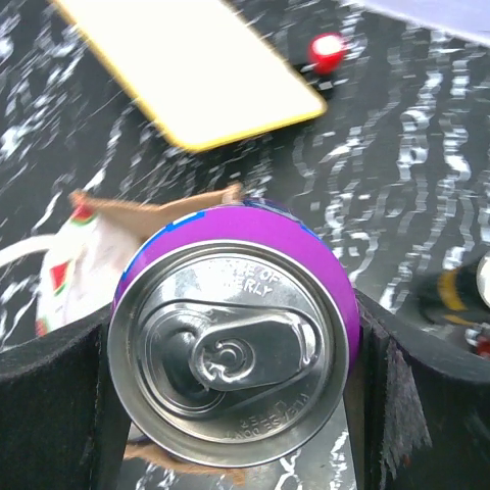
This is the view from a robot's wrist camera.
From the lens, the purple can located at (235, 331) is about 9 centimeters away.
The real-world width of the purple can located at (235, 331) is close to 6 centimeters.
